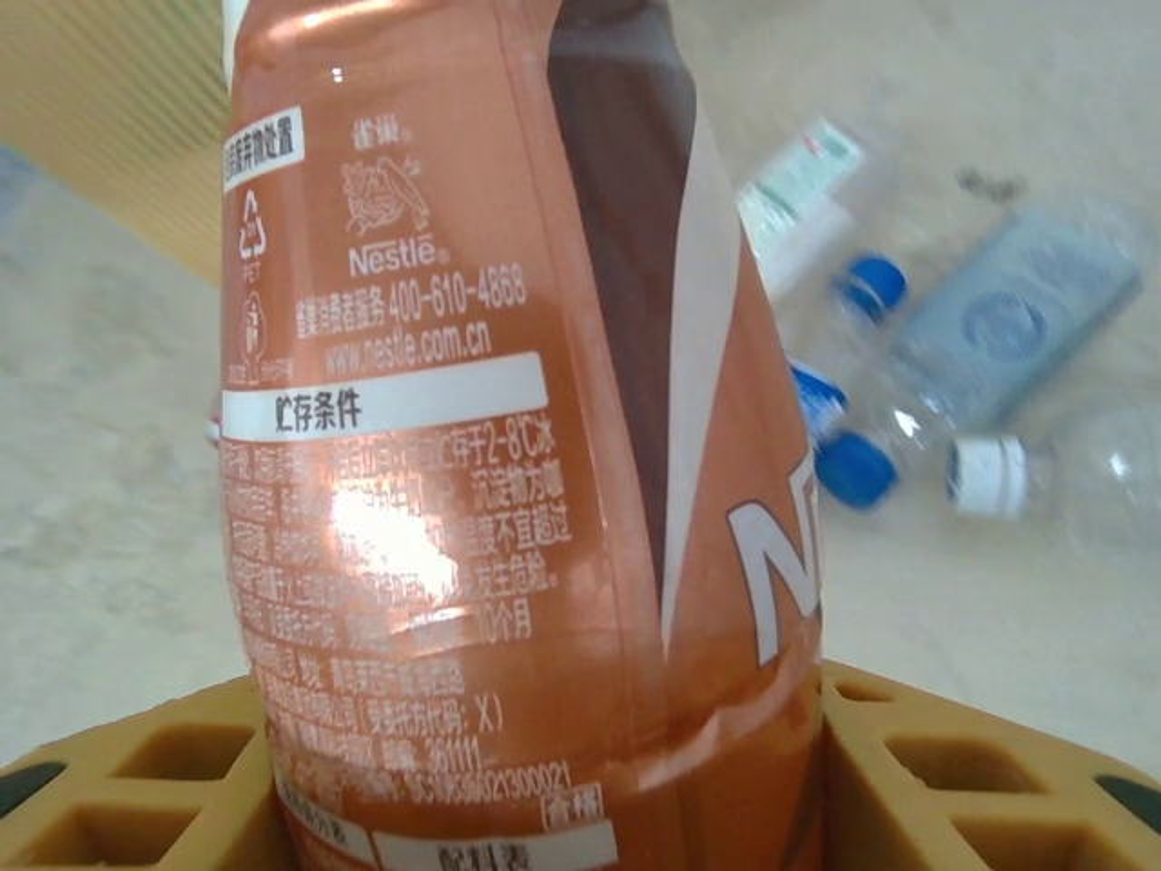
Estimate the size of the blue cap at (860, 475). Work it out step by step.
Actual size ≈ 3.0 cm
Endpoints: (828, 443), (881, 496)
Apparent size = √((881 - 828)² + (496 - 443)²) = 75 px
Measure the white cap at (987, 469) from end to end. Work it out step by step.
Actual size ≈ 3.0 cm
Endpoints: (987, 438), (987, 516)
Apparent size = 516 - 438 = 78 px
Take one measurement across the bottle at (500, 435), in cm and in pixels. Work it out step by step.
Actual size ≈ 5.4 cm
Endpoints: (220, 435), (806, 435)
Apparent size = 806 - 220 = 586 px
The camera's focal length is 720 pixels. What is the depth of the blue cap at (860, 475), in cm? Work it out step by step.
Distance = focal length × actual size / apparent size = 720 × 3.0 / 75 = 28.8 cm
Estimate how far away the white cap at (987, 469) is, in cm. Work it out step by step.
Distance = focal length × actual size / apparent size = 720 × 3.0 / 78 = 27.7 cm
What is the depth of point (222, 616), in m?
0.399
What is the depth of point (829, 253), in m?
0.360
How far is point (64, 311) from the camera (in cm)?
56.0
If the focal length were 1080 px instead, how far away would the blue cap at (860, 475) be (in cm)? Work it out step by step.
Distance = focal length × actual size / apparent size = 1080 × 3.0 / 75 = 43.2 cm
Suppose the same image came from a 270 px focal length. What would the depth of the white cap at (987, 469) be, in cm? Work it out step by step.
Distance = focal length × actual size / apparent size = 270 × 3.0 / 78 = 10.4 cm
